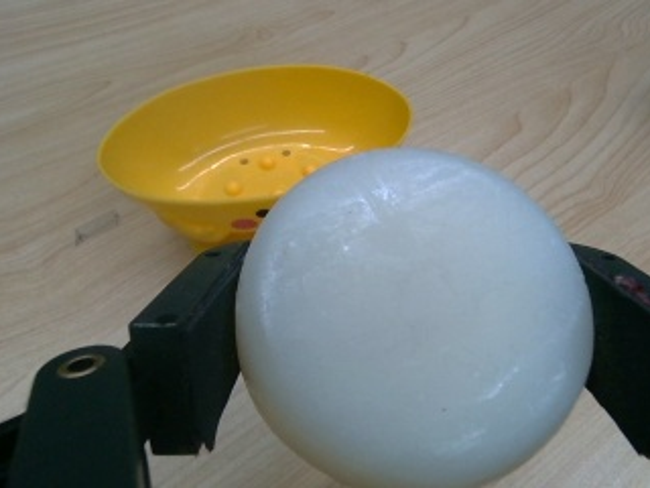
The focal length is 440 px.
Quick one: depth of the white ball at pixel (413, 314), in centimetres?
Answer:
Around 7.1 cm.
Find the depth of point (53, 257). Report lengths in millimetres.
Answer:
I'd say 214 mm.
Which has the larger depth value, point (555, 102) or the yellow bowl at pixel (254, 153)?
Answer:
I'd go with point (555, 102).
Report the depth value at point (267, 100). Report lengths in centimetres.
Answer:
Around 20.9 cm.
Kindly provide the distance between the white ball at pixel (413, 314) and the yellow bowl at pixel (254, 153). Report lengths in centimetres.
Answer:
I get 16.0 cm.
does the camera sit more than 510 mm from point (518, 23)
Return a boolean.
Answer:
false
